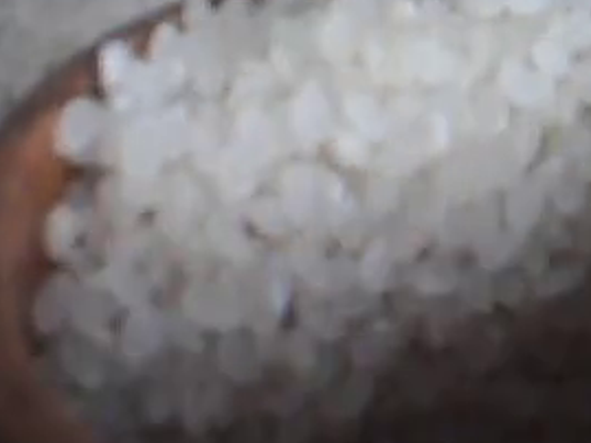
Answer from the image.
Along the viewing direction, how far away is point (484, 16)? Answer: 100 millimetres
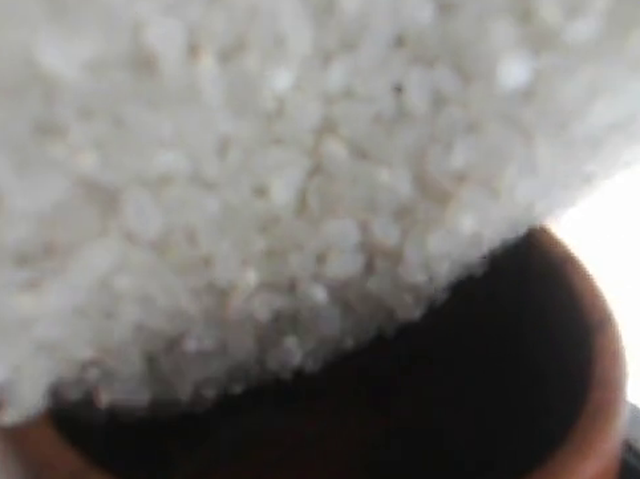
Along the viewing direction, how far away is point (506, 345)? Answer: 102 millimetres
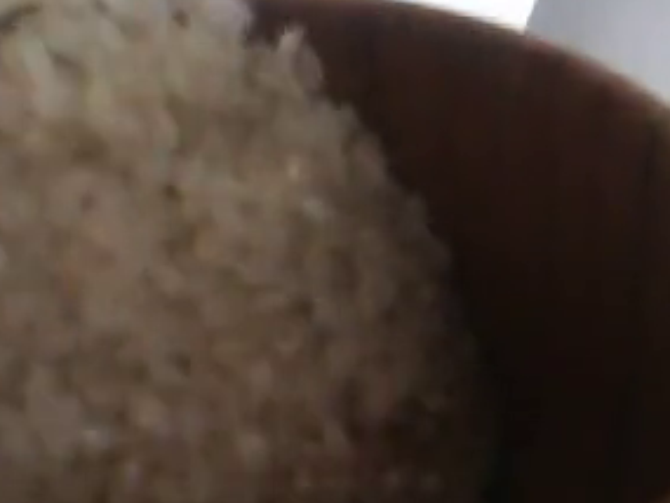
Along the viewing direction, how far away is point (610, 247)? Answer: 104 millimetres
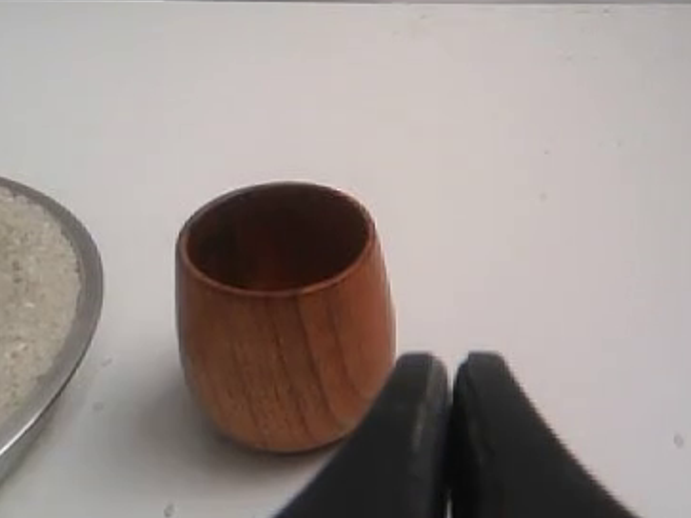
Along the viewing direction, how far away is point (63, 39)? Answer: 661 millimetres
